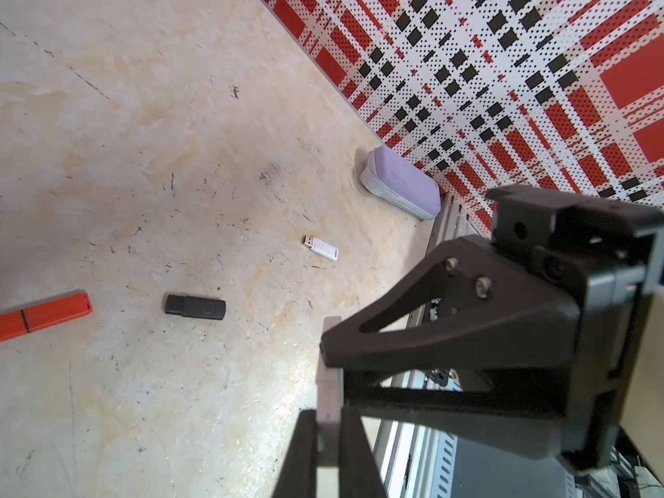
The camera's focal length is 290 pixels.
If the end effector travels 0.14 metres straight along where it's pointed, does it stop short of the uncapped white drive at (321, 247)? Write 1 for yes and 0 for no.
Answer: 1
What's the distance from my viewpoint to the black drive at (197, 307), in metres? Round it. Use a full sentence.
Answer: The distance from the camera to the black drive at (197, 307) is 0.28 metres.
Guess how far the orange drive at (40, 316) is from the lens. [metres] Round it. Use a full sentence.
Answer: The range from the camera to the orange drive at (40, 316) is 0.22 metres.
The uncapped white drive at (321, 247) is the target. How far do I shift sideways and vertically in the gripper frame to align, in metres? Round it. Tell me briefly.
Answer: You'd move 0.01 metres left and 0.08 metres down.
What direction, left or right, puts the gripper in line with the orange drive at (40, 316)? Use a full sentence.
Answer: For alignment with the orange drive at (40, 316), the direction of travel is left.
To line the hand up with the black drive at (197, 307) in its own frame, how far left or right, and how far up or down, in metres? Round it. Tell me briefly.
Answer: Move the gripper 0.13 metres left and 0.08 metres down.
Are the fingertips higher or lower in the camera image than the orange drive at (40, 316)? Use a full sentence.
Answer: In the camera image, the fingertips appear lower than the orange drive at (40, 316).
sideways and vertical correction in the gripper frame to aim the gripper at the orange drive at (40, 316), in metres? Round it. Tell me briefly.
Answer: Shift 0.22 metres left and 0.05 metres down.
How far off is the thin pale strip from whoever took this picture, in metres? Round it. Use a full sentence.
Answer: Looking through the camera, the thin pale strip is about 0.10 metres away.
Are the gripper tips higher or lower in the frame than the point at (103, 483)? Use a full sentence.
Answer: In the frame, the gripper tips appear higher than the point at (103, 483).
